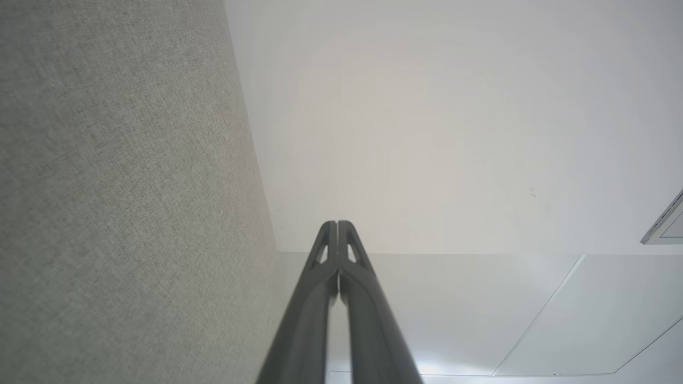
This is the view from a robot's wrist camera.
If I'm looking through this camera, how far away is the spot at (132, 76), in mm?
159
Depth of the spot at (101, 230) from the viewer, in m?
0.140
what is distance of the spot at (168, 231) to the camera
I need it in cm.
19.5
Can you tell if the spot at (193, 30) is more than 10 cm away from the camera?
Yes
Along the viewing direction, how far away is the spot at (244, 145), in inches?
14.1
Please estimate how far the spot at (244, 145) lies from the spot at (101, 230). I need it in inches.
9.4
